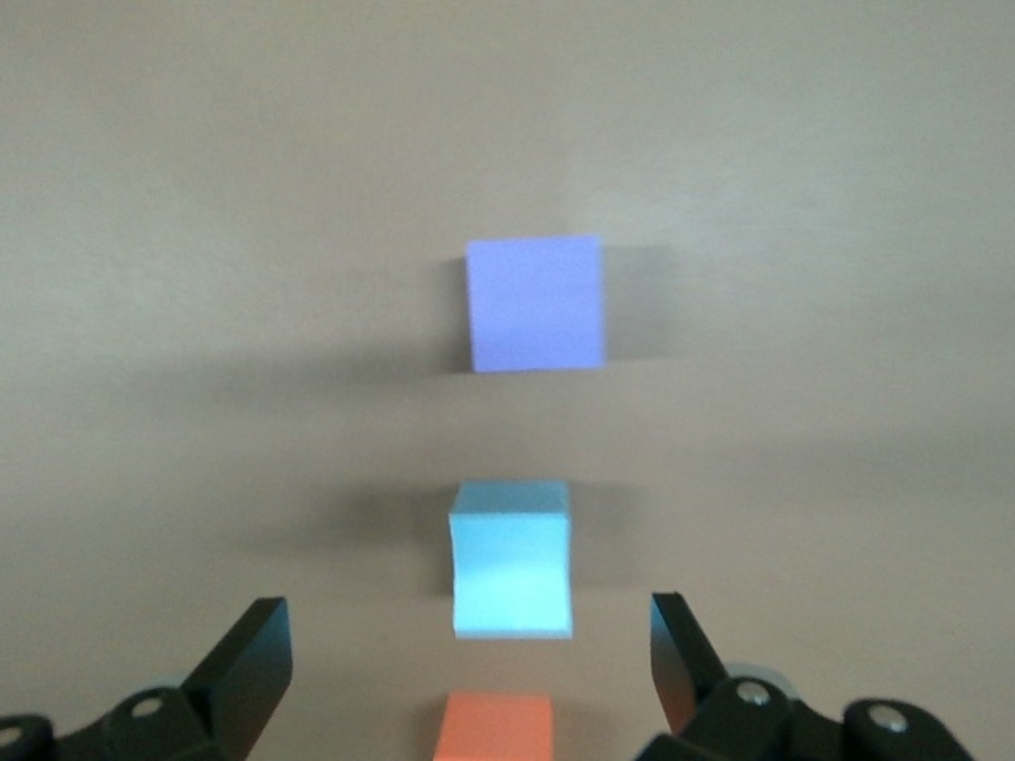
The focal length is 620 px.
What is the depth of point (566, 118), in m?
0.32
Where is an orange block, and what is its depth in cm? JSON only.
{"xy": [487, 728], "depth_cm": 34.9}
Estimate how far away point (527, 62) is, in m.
0.31
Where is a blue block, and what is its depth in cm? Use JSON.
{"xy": [509, 523], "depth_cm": 28.5}
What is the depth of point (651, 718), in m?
0.37
